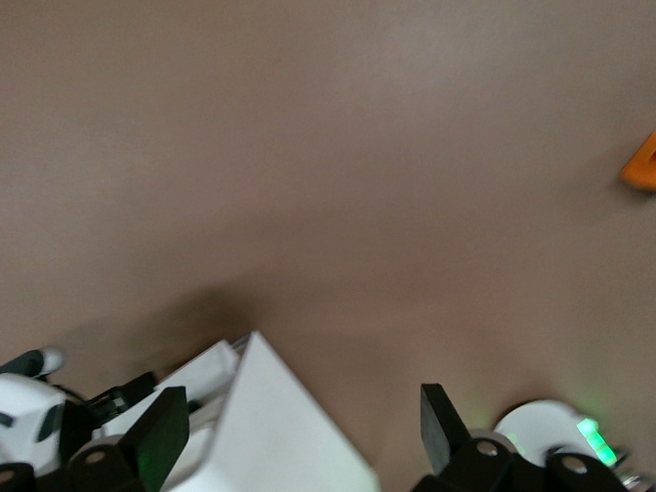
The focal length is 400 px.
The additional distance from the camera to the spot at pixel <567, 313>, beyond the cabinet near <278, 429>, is 4.5 in.
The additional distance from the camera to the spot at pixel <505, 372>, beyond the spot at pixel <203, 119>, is 4.4 in.
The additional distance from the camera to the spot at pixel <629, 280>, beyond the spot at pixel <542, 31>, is 3.8 in.
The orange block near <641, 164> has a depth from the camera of 21.1 in.
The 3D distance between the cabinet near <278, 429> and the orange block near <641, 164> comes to 23.8 in.
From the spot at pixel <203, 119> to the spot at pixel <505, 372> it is 24.3 in.
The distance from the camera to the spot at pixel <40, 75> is 20.9 in.
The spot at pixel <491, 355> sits 25.5 in from the camera.
